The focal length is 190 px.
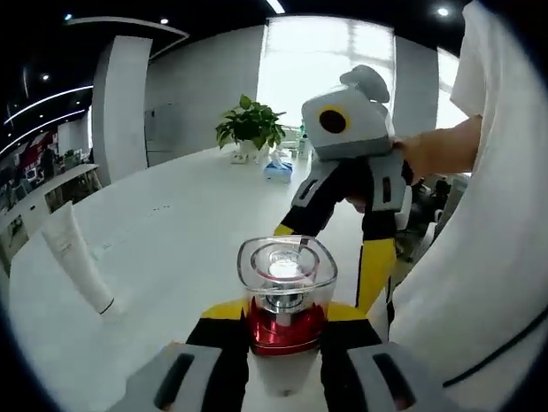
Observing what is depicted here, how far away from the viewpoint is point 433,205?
3.724 ft

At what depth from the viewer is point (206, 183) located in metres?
0.680

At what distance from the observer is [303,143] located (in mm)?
1142

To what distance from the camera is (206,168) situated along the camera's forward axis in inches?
34.47

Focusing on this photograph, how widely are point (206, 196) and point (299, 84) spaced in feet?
6.821

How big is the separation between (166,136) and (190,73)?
3.702 ft

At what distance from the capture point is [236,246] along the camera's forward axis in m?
0.361

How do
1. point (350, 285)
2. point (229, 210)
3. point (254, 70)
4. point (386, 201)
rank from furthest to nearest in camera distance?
1. point (254, 70)
2. point (229, 210)
3. point (350, 285)
4. point (386, 201)

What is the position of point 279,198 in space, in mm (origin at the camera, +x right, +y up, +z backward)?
(16, 22, -574)

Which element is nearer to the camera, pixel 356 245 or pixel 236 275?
pixel 236 275

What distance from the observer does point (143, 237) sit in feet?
1.193

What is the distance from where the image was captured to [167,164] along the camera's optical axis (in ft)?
3.238

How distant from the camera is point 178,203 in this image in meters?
0.527

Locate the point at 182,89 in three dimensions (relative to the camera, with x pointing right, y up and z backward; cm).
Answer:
(-145.5, 186.7, -228.7)

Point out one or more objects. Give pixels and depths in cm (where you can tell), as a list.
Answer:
- potted plant (249, 128): 88.0 cm
- small blue box (277, 168): 70.4 cm
- white table (184, 230): 40.1 cm
- white tube (76, 266)

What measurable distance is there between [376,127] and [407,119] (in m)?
2.330

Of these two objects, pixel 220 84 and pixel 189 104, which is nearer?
pixel 220 84

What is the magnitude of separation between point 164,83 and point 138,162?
149.1 centimetres
